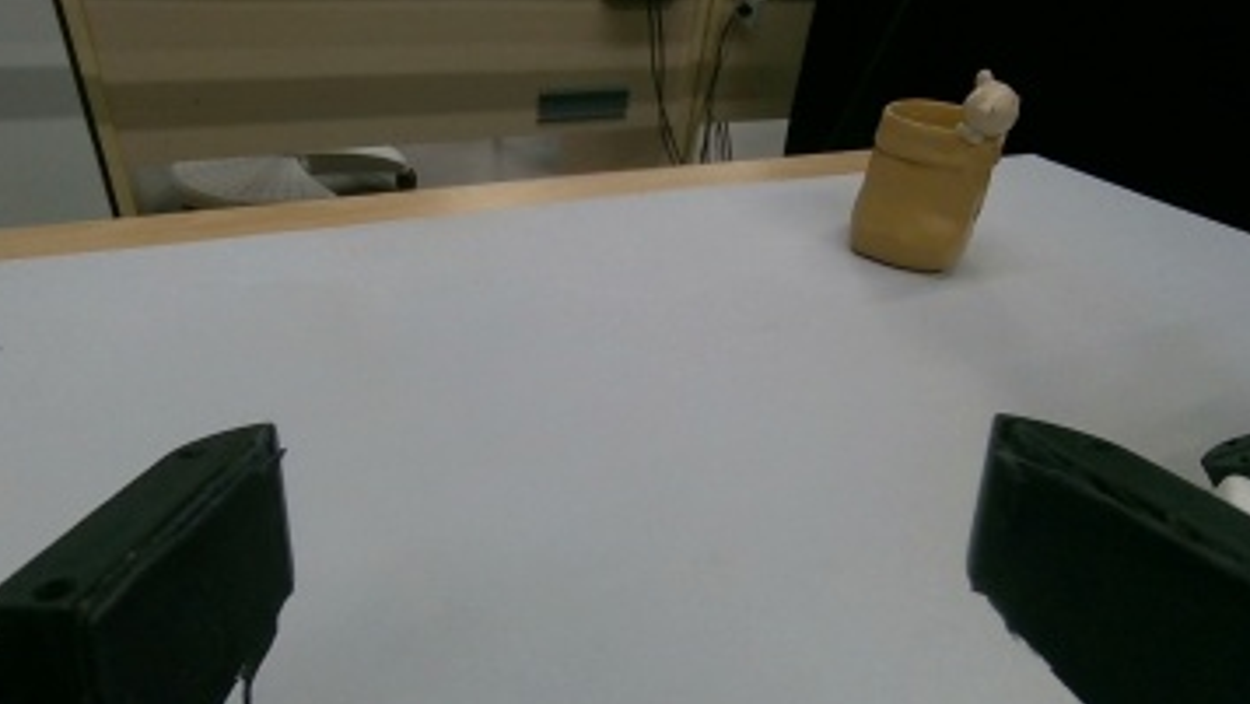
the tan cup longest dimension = 10.2 cm
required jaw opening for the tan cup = 6.3 cm
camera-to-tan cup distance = 41.2 cm
